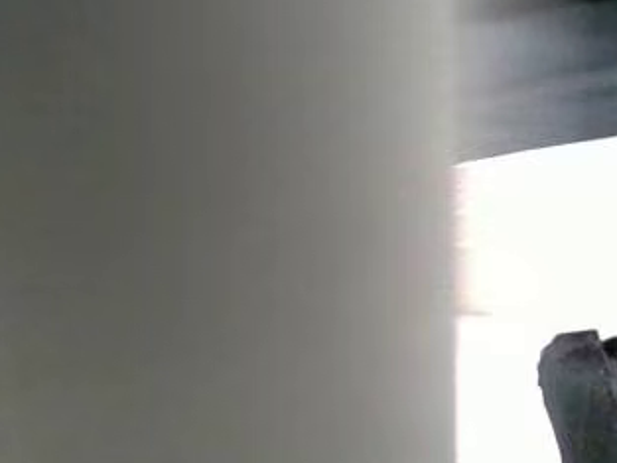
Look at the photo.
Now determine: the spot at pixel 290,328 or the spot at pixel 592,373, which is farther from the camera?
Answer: The farther one is the spot at pixel 592,373.
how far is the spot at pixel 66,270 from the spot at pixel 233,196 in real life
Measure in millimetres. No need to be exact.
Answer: It's about 13 millimeters.
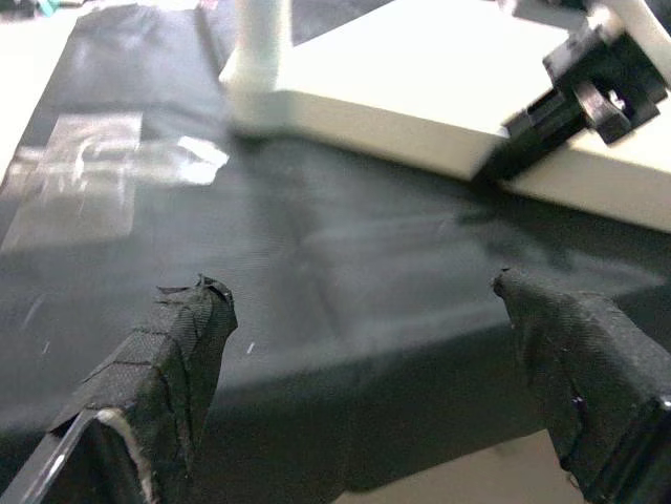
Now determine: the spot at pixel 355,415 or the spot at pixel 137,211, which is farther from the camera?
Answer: The farther one is the spot at pixel 137,211.
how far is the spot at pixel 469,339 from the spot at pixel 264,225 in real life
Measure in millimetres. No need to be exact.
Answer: It's about 136 millimeters.
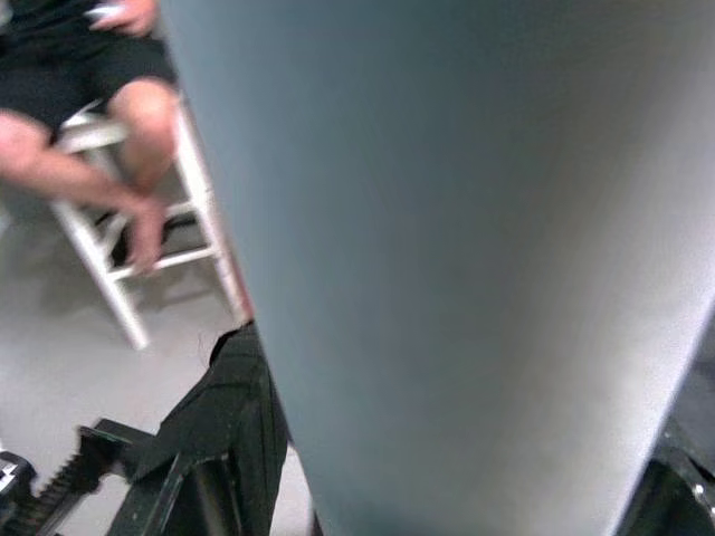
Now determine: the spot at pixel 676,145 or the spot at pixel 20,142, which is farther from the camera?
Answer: The farther one is the spot at pixel 20,142.
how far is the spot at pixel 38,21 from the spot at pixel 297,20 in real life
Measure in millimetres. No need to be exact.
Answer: It's about 1126 millimeters.
